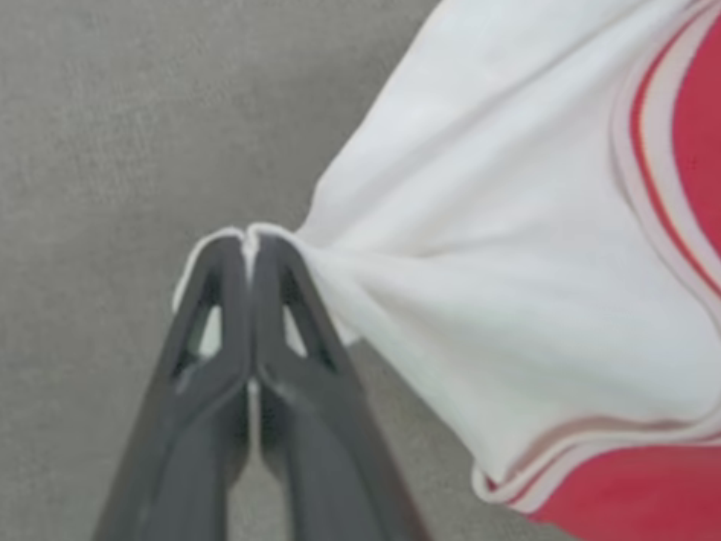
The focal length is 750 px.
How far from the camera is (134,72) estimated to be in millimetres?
317

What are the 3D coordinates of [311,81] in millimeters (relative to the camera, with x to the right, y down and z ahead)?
(-21, -81, 314)

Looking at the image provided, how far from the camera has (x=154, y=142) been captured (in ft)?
1.00

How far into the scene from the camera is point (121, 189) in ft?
0.98

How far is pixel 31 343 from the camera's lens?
0.913ft

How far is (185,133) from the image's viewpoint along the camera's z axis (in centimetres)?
30.7

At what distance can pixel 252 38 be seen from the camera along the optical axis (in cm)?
32.3

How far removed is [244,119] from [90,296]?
0.10 meters

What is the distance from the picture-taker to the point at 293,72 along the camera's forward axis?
316 millimetres

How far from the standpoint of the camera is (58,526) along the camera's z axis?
261mm

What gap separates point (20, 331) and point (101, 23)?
147 mm

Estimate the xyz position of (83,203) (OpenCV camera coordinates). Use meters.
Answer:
(-0.114, -0.027, 0.297)

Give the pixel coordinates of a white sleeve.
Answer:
(502, 227)
